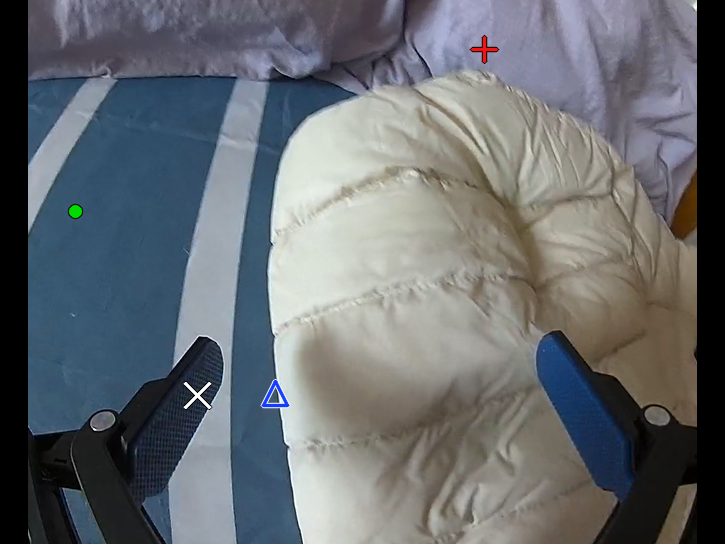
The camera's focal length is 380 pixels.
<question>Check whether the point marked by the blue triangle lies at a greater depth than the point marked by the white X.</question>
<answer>Yes</answer>
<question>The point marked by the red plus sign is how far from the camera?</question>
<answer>11.1 inches</answer>
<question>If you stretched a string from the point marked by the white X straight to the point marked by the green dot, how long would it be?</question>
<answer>6.0 inches</answer>
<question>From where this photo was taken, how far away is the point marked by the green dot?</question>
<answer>6.6 inches</answer>
